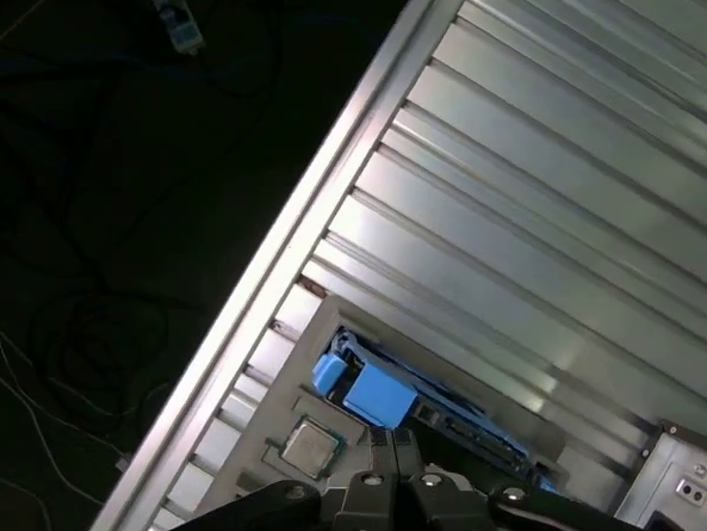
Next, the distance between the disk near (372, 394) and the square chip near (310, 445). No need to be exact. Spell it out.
Sixteen centimetres
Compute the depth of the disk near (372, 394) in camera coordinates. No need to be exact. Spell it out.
Twenty centimetres
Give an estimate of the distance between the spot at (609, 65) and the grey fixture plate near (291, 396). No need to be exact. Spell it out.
Thirty-six centimetres
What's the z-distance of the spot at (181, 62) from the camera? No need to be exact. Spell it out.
One hundred nineteen centimetres
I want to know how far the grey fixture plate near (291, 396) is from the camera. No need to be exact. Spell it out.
Thirty-four centimetres
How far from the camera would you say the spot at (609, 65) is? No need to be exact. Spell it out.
Thirty-seven centimetres
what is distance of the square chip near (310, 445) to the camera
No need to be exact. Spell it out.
Thirty-four centimetres
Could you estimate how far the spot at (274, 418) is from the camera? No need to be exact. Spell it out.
Thirty-five centimetres
